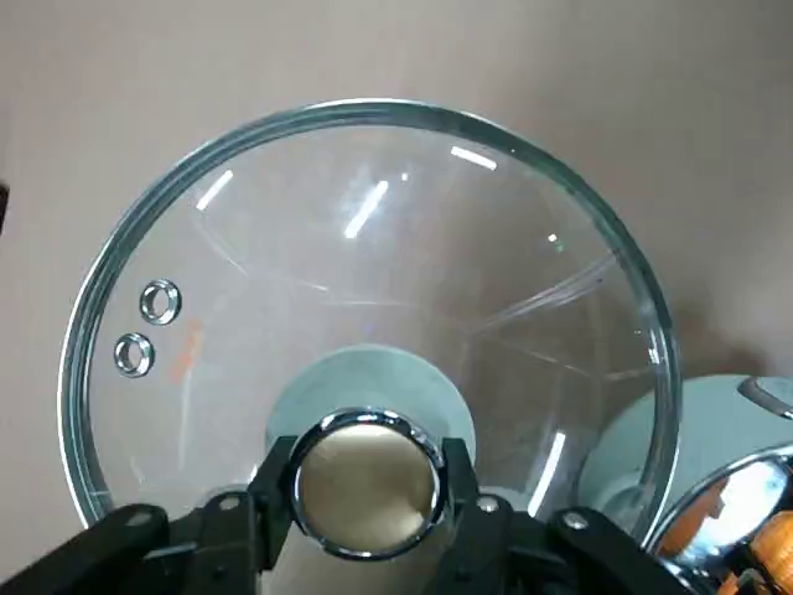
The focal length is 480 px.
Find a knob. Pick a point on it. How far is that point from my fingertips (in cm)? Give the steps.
Where the fingertips would meet: at (373, 460), depth ≈ 15.6 cm
Knob: at (366, 482), depth ≈ 12.1 cm
Ahead = object depth - fingertip depth = 12.1 - 15.6 = -3.5 cm
Right of the fingertips ≈ 0.0 cm
Down from the fingertips ≈ -0.6 cm
Straight-line distance = sqrt(ahead^2 + right^2 + down^2) = sqrt((-3.5)^2 + 0.0^2 + (-0.6)^2) = 3.6 cm
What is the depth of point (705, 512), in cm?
39.3
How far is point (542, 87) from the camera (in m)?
0.402
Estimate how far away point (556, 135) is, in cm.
40.9
